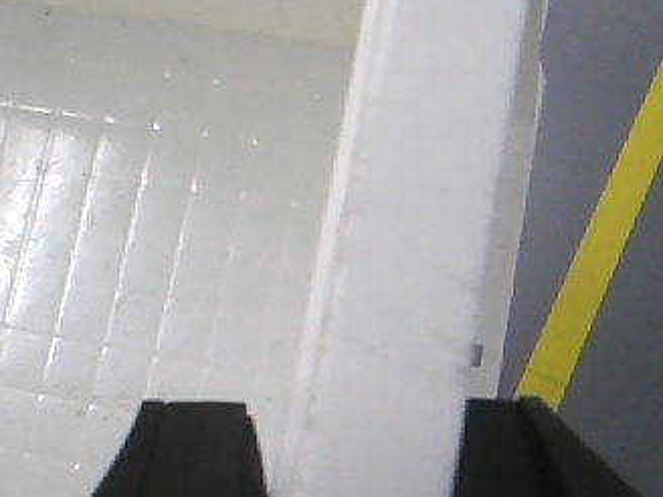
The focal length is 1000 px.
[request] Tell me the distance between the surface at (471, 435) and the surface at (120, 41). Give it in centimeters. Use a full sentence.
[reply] The surface at (120, 41) lies at a distance from the surface at (471, 435) of about 27.4 cm.
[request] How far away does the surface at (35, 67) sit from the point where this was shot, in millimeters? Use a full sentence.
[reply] Measured from the camera, the surface at (35, 67) is 352 mm away.
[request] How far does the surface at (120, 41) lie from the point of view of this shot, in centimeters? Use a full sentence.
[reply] From the viewpoint of this photo, the surface at (120, 41) is 34.6 cm away.
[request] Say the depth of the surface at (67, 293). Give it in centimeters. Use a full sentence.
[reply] Looking through the camera, the surface at (67, 293) is about 33.9 cm away.
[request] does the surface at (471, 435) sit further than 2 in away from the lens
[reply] Yes
